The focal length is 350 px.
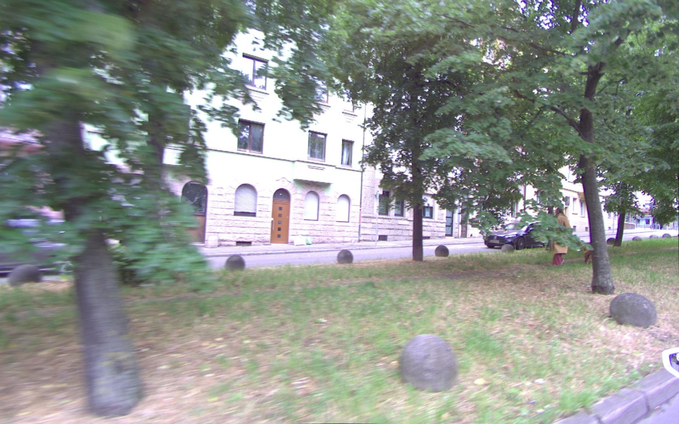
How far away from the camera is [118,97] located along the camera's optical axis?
7.45 ft

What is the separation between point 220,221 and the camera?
56.4 feet

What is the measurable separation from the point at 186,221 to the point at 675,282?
955 cm

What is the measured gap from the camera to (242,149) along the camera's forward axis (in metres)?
18.0

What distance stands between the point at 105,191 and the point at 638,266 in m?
11.6

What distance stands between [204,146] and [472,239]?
21829mm

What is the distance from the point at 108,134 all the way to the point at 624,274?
9.78 metres

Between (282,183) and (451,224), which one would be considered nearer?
(282,183)

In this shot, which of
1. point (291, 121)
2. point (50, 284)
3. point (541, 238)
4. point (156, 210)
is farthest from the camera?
point (50, 284)

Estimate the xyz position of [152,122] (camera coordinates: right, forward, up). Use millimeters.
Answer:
(-1321, 2433, 621)

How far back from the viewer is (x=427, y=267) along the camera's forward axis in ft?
29.2

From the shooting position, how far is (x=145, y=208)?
237 cm

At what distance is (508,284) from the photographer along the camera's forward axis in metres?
6.86

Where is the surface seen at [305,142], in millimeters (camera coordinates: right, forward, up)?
(-1997, 19178, 3803)

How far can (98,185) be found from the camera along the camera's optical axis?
234cm

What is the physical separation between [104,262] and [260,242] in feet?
52.3

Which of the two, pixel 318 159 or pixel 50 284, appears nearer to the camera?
pixel 50 284

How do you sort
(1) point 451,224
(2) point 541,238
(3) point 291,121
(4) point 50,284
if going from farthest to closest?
1. (1) point 451,224
2. (4) point 50,284
3. (2) point 541,238
4. (3) point 291,121

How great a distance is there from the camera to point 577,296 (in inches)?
227

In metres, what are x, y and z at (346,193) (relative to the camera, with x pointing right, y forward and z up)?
(0.25, 20.94, 1.24)

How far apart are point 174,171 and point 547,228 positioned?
5807mm

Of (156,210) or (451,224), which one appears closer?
(156,210)

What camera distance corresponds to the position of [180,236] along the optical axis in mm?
2243
